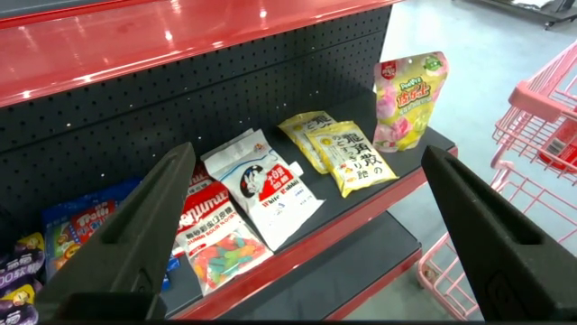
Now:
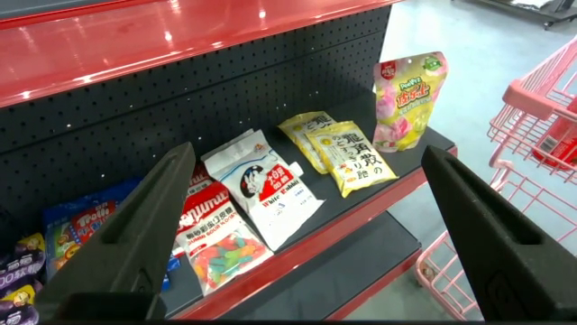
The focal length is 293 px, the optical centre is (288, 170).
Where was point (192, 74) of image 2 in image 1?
[192, 74]
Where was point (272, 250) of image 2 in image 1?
[272, 250]
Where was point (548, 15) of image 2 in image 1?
[549, 15]
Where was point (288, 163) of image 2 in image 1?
[288, 163]
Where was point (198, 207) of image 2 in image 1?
[198, 206]
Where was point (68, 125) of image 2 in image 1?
[68, 125]
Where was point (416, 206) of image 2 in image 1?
[417, 206]
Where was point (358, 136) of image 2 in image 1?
[358, 136]
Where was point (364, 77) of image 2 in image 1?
[365, 77]
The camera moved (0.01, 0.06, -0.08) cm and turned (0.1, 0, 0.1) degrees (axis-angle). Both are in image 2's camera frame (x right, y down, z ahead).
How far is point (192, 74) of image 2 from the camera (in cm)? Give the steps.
In image 1: (192, 74)
Lens distortion: small
Corrected for the turn = (192, 74) rotated by (-0.1, 0, -0.1) degrees = (192, 75)
Parallax in y = 75 - 74 = 1 px, too small to triangulate
Estimated depth: about 54.6 cm
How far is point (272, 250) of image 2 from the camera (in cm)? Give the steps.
In image 1: (272, 250)
Lens distortion: small
Corrected for the turn = (272, 250) rotated by (-0.1, 0, -0.1) degrees = (272, 251)
Parallax in y = 251 - 250 = 1 px, too small to triangulate
Estimated depth: about 51.3 cm
